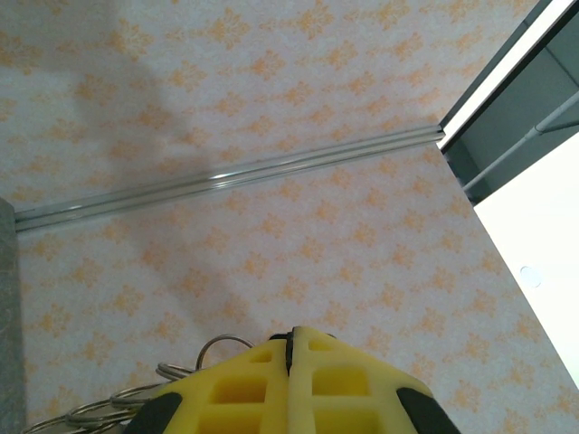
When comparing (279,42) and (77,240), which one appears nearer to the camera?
(279,42)

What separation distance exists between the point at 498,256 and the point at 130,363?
778 mm

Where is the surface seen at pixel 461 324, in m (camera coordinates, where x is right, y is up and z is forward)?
(0.357, -0.215, 0.715)

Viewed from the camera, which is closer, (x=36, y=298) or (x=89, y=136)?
(x=89, y=136)

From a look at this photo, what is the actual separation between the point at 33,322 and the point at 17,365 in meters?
0.100

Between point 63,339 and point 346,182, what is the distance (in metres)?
0.637

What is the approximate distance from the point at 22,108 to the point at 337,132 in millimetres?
553

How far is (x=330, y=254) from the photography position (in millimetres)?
745

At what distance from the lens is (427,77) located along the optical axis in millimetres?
688

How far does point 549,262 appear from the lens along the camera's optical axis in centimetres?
198.2

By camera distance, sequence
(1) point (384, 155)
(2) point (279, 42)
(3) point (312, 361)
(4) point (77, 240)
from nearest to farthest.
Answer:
(3) point (312, 361)
(2) point (279, 42)
(4) point (77, 240)
(1) point (384, 155)

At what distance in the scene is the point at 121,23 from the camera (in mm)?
407

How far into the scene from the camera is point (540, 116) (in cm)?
244.9

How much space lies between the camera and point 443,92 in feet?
2.471

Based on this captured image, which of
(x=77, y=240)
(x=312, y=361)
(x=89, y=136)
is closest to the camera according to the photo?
(x=312, y=361)

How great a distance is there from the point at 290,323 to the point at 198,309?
0.177 m

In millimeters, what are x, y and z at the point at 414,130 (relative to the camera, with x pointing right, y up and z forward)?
(314, 211, 858)

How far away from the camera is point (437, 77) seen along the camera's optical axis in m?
0.698

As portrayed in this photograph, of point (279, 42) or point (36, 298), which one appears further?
point (36, 298)

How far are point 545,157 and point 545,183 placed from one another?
0.137m

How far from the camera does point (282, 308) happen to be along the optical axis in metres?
0.689

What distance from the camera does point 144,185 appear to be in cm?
71.7

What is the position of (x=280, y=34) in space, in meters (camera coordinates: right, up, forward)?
(-0.006, 0.255, 0.492)
